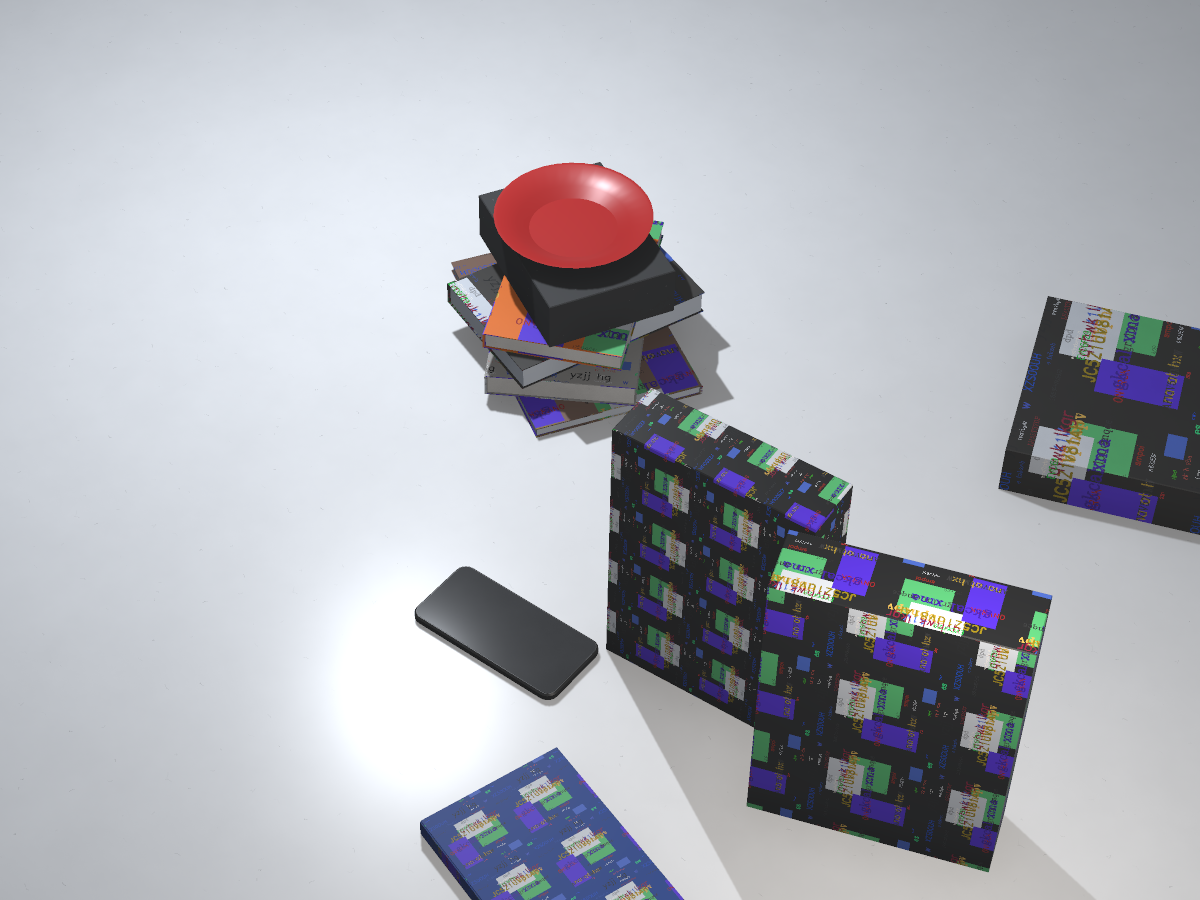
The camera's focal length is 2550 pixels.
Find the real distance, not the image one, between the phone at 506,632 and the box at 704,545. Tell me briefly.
Around 0.24m, point to point.
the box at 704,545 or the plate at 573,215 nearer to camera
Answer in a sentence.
The box is closer.
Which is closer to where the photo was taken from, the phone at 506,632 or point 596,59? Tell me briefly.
Looks like the phone at 506,632.
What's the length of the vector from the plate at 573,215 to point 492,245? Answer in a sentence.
I'd say 0.08m.
